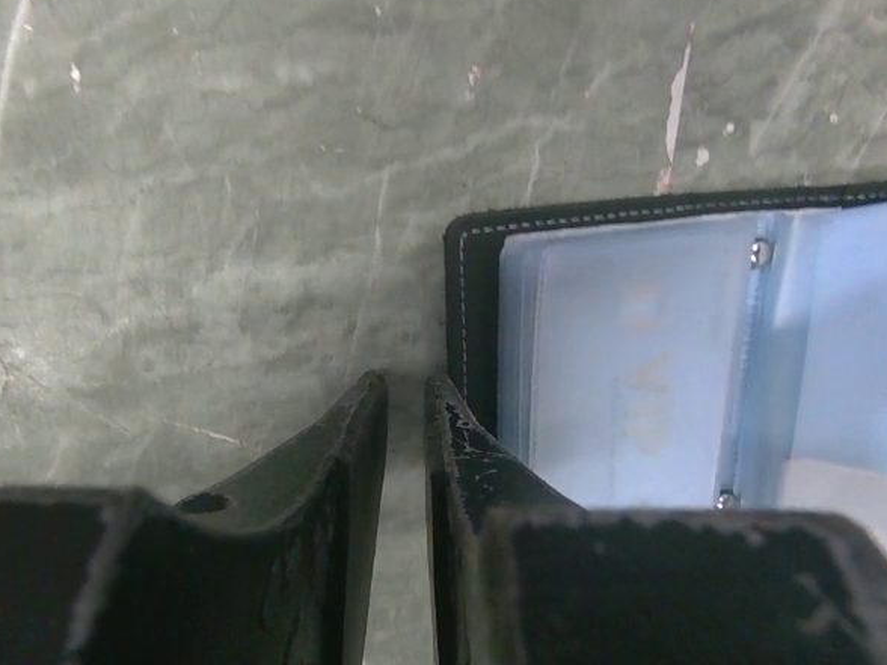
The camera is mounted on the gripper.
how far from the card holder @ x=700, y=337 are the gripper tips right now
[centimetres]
Roughly 7.1 centimetres

